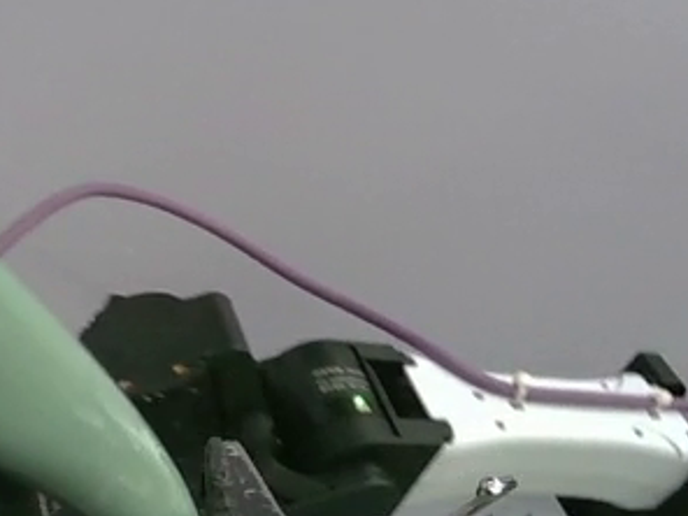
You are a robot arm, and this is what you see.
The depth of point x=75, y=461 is 6 cm.
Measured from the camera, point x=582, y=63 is 72 cm away.
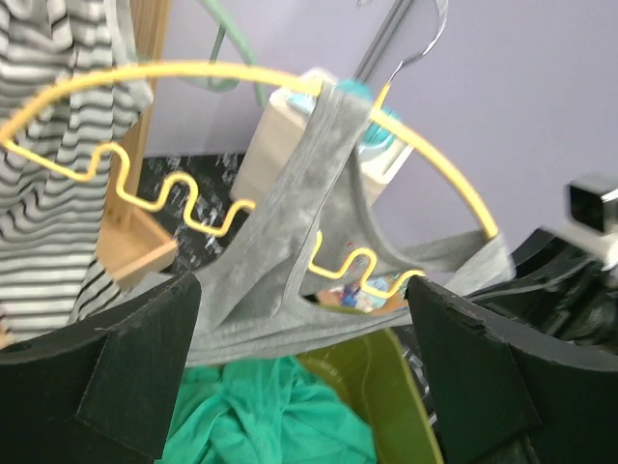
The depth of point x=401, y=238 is 100 cm.
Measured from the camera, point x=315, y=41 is 83 cm away.
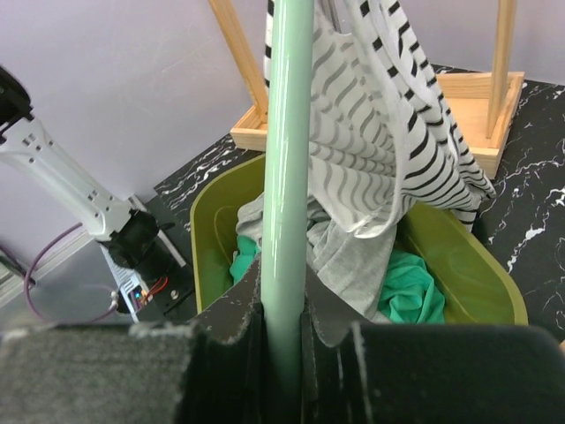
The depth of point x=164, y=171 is 90 cm.
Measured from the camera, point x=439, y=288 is 42 cm away.
